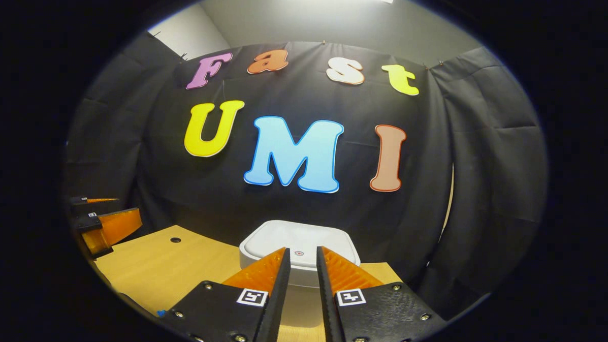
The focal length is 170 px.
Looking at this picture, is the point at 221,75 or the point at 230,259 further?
the point at 221,75

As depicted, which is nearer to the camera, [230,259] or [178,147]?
[230,259]

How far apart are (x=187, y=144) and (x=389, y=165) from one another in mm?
877

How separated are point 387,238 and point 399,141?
0.467m

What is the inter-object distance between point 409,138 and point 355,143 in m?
0.262

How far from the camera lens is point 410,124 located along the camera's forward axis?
1.874 ft

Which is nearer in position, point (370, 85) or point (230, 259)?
point (230, 259)

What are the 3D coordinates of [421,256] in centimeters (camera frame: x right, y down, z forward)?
(57.4, 46.0, 51.9)

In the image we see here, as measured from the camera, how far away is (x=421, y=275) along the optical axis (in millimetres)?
485

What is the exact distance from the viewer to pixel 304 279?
0.174 m

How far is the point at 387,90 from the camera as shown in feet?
1.920

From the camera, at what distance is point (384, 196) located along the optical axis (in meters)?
0.575

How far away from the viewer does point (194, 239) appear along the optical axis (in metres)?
0.538

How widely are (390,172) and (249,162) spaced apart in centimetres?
54.5

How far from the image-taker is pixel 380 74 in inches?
23.49

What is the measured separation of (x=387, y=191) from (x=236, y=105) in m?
0.745

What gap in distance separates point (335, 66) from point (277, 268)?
848 mm

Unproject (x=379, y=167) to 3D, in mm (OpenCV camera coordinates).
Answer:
(286, -18, 566)

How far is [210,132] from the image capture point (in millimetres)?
596

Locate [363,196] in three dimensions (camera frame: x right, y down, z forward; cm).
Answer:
(22.8, 11.0, 57.2)

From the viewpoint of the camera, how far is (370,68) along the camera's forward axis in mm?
604
